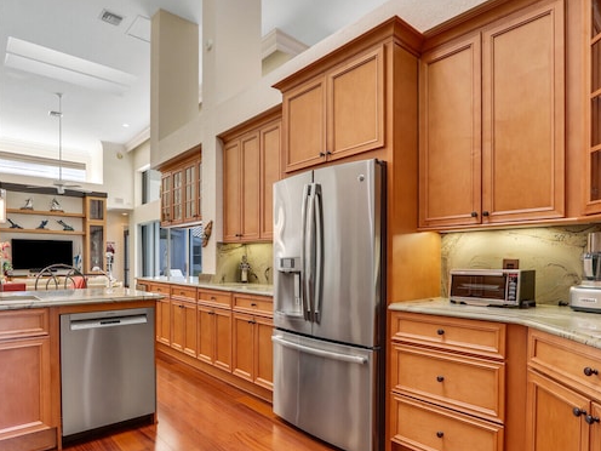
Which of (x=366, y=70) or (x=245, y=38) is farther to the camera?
(x=245, y=38)

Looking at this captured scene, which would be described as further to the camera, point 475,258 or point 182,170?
point 182,170

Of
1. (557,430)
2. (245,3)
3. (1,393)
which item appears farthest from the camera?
(245,3)

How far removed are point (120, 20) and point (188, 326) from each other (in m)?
4.28

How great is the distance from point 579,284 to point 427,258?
2.61 ft

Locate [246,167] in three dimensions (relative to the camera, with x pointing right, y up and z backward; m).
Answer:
(-0.57, 0.60, -4.04)

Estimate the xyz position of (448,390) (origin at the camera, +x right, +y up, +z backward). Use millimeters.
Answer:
(768, -862, -2056)

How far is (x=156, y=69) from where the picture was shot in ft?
17.6

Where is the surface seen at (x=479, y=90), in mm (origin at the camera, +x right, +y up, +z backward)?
(1009, 766, -2294)

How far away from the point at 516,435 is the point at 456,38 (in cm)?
218

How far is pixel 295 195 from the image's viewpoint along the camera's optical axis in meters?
2.77

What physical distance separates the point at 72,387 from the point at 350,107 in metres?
2.54

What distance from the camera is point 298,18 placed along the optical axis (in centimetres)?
520

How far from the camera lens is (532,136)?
2.12 meters

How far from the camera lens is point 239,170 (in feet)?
13.5

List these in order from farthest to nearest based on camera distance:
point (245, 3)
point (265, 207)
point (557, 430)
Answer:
point (245, 3) → point (265, 207) → point (557, 430)

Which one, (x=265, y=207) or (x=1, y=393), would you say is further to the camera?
(x=265, y=207)

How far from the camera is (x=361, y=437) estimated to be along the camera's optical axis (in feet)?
7.47

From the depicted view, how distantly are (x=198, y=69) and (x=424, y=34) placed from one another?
4.30 metres

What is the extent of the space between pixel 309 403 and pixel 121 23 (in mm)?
5509

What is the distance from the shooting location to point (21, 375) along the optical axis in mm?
2197

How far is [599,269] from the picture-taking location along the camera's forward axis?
200 centimetres

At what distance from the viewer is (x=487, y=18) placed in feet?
7.50
